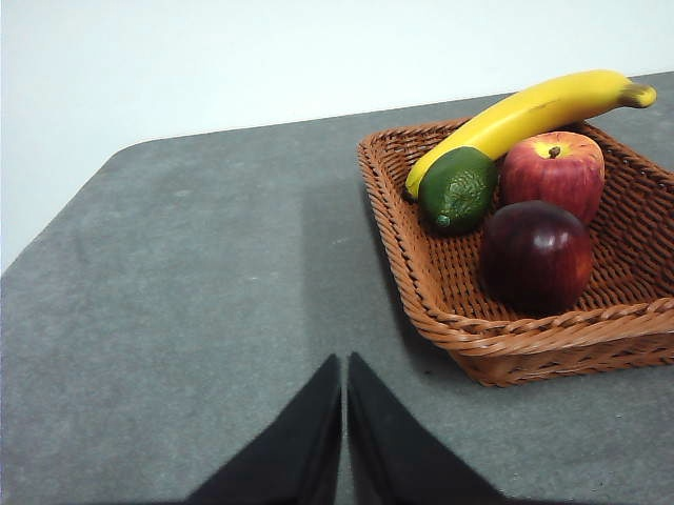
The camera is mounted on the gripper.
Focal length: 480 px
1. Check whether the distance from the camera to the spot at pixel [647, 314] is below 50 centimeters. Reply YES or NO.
YES
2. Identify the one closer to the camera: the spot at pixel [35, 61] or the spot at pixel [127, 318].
spot at pixel [127, 318]
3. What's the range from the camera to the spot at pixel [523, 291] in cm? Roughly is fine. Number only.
28
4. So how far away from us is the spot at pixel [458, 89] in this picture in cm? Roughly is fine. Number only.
71
